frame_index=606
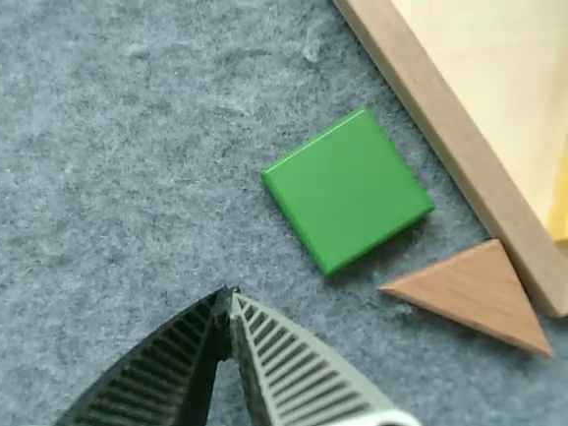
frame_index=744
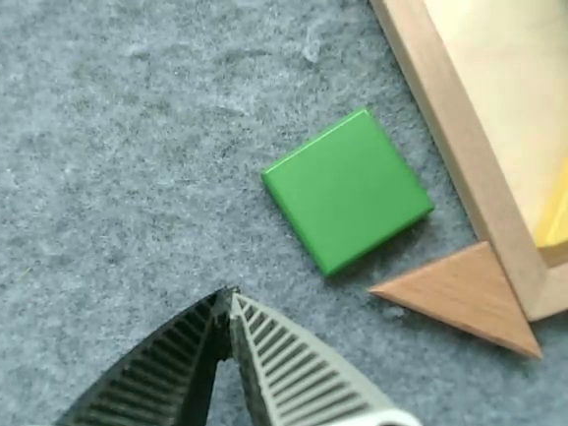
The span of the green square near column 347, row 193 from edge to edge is 1.4 inches.
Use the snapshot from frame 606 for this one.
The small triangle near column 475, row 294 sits 4.6 inches from the camera.
